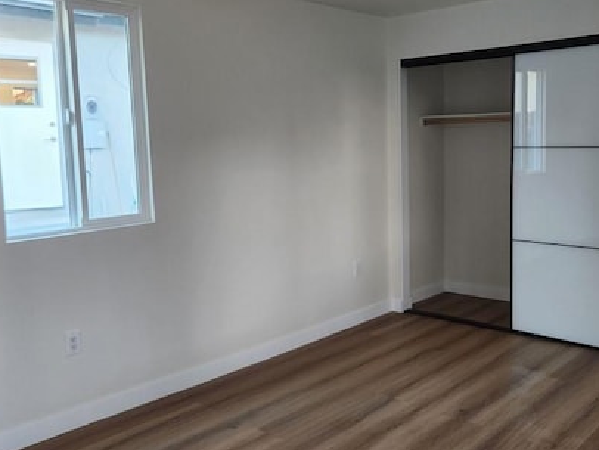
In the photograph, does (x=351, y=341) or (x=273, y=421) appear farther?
(x=351, y=341)

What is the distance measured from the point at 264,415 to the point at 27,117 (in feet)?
6.30

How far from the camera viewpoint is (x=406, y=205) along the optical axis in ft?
15.9

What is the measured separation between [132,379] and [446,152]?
3.23 meters

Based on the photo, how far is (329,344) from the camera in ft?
14.0

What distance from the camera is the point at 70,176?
124 inches

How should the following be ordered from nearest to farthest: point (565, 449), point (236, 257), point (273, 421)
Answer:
point (565, 449)
point (273, 421)
point (236, 257)

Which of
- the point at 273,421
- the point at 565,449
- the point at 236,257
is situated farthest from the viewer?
the point at 236,257

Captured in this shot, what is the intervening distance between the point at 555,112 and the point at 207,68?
2313 millimetres

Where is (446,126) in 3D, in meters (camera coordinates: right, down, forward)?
(1.30, -0.87, 5.13)

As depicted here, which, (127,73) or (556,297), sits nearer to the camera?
(127,73)

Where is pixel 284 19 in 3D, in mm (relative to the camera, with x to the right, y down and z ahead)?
(-100, -1369, 3943)

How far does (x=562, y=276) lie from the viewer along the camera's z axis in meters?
4.00

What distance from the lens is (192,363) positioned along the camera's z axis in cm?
366

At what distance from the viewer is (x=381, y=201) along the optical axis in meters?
4.83

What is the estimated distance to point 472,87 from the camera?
195 inches

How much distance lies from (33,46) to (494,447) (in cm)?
295

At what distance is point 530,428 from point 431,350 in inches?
46.6

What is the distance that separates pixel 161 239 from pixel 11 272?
782 mm

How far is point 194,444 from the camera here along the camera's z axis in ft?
9.76

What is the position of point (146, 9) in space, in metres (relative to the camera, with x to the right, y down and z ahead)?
(-0.82, -1.17, 3.28)

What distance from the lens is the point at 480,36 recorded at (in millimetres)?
4123

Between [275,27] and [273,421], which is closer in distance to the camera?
[273,421]
